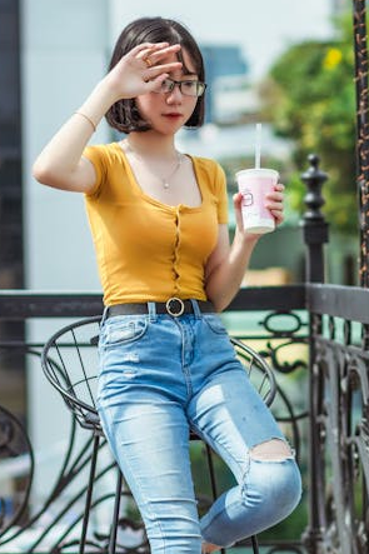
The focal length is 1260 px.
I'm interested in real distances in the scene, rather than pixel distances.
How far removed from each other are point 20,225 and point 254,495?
15.4m

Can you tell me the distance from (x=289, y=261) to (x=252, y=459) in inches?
1499

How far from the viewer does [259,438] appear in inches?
102

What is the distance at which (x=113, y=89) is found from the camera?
2.60 metres

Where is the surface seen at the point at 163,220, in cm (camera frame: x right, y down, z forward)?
(-5, -12, 273)

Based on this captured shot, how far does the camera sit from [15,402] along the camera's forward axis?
17524 millimetres

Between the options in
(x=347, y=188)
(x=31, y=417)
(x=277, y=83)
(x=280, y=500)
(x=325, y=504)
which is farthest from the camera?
(x=277, y=83)

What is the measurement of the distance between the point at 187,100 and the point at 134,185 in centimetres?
22

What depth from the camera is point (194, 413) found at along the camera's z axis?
266cm

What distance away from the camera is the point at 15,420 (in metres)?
4.17

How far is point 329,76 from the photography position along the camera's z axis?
3314 cm

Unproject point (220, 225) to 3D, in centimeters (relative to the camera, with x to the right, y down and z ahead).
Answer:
(9, -12, 295)

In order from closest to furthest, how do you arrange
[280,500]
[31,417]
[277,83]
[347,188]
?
1. [280,500]
2. [31,417]
3. [347,188]
4. [277,83]

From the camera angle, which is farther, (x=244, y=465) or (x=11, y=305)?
(x=11, y=305)

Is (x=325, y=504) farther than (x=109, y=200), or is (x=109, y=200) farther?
(x=325, y=504)

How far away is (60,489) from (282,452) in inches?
67.1

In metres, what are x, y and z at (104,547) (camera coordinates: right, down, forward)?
(-0.26, 0.88, 4.12)

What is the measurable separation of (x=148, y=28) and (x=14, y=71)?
16.4 metres

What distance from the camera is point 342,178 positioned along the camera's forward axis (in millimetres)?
31057

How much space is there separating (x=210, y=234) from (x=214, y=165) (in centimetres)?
26

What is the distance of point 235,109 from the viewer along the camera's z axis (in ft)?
153

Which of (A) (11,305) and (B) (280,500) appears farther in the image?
(A) (11,305)

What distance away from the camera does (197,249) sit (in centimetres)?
278
